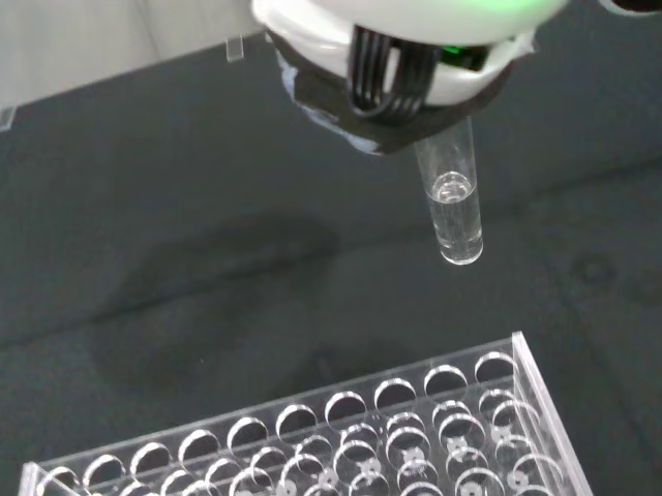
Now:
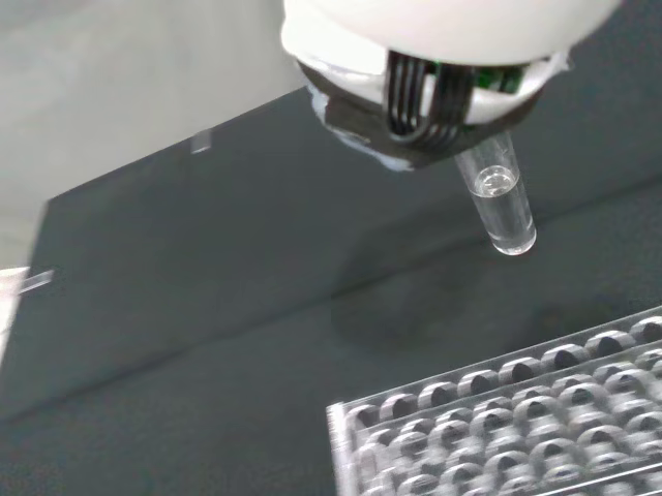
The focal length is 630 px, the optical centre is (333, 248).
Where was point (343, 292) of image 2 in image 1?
[114, 314]
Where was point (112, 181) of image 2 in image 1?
out of view
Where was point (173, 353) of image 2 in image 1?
out of view
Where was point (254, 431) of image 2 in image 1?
out of view
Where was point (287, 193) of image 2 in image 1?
[79, 191]
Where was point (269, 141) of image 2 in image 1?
[74, 129]
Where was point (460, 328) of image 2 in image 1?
[230, 366]
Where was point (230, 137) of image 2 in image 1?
[32, 120]
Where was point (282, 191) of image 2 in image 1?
[75, 189]
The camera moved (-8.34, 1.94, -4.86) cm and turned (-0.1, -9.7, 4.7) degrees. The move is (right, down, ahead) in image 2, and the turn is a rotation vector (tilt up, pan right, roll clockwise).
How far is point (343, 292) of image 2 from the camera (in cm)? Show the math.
Match in image 1: (114, 314)
Lens distortion: small
Without the rotation = (114, 314) rotated by (0.1, 9.7, -4.7) degrees = (234, 323)
Disparity in x = 234 - 343 = -109 px
Pixels from centre = 234 - 333 = -99 px
Depth = (focal length * move right - pixels from centre * move ahead) / disparity = (630 * (-8.34) - (-99) * (-4.86)) / (-109) = (-5254.2 - 481.14) / (-109) = -5735.34 / (-109) = 52.6 cm
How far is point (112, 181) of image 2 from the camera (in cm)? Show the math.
Match in image 1: out of view, so can't triangulate
Estimated depth ~ 80.1 cm
